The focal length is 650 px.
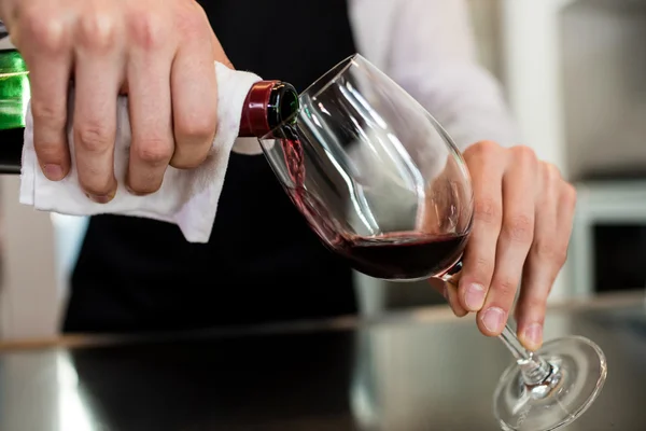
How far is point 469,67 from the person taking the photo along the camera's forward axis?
837mm

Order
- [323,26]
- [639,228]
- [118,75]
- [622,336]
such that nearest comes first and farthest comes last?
1. [118,75]
2. [622,336]
3. [323,26]
4. [639,228]

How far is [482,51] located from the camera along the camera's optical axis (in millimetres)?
2078

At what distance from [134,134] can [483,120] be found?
47 centimetres

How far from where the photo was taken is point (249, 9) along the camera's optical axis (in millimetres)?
966

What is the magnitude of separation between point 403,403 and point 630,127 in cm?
148

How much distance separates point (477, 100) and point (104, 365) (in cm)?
53

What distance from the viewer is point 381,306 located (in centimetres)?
212

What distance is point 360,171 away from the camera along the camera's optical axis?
16.8 inches

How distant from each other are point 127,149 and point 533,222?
323 millimetres

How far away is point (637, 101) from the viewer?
173cm

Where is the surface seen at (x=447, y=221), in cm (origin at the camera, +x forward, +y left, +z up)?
(45, -9, 0)

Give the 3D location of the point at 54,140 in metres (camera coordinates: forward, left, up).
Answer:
(0.40, 0.17, 0.05)

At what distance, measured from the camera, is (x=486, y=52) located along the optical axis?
2.08 meters

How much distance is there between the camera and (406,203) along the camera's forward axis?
437 millimetres

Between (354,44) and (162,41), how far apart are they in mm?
665

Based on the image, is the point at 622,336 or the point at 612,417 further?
the point at 622,336

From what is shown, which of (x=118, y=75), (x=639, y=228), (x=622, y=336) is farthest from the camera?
(x=639, y=228)

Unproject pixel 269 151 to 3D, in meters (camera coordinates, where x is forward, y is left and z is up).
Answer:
(0.42, 0.03, 0.04)

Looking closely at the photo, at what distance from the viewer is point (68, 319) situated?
101 centimetres

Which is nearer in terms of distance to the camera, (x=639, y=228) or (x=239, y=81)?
(x=239, y=81)

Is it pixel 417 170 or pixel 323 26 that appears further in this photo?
pixel 323 26

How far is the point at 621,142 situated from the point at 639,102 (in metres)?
0.11
